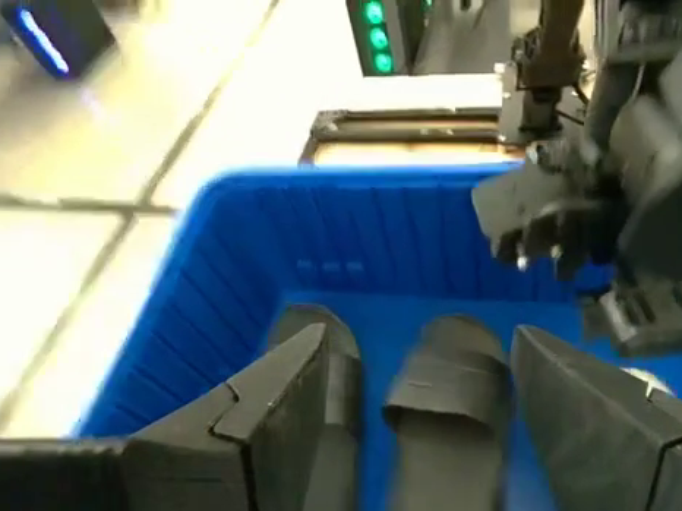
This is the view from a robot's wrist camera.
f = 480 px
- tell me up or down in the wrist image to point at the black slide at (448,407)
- down
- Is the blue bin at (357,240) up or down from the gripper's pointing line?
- down
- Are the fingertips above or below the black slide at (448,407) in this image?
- above
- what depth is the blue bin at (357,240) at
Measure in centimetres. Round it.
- 53 cm
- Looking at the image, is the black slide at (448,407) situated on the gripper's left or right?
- right
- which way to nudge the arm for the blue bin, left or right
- left
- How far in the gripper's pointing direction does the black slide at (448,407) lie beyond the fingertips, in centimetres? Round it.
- 22 cm
